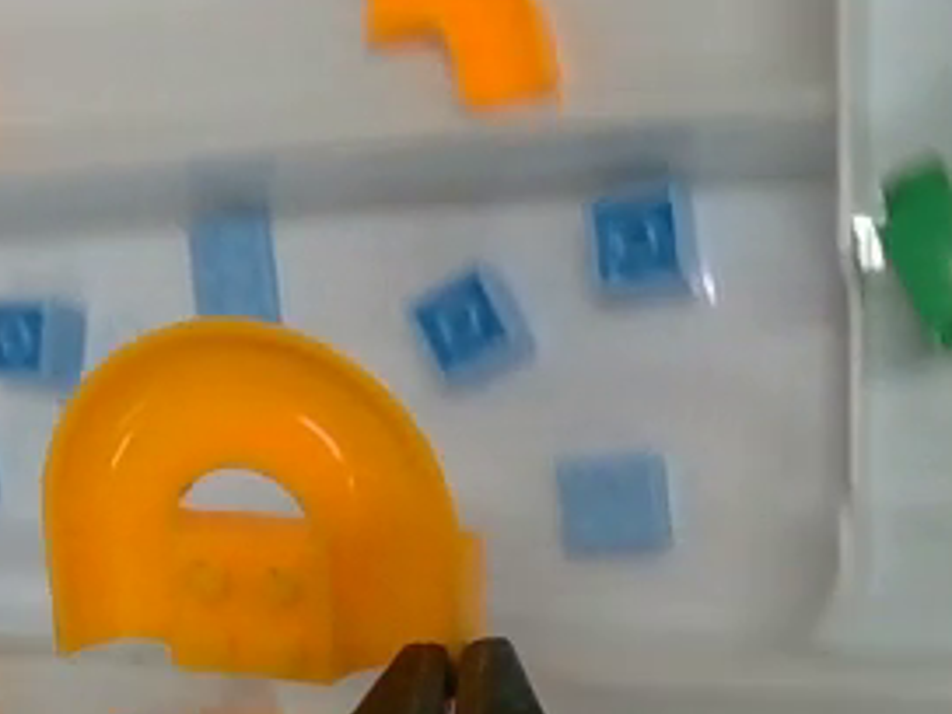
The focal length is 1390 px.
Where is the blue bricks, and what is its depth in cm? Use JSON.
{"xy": [474, 320], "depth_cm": 22.9}
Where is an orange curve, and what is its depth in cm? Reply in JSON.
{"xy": [460, 12], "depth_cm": 23.3}
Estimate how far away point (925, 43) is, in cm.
21.9
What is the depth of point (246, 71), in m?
0.255
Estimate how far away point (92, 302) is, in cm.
26.6
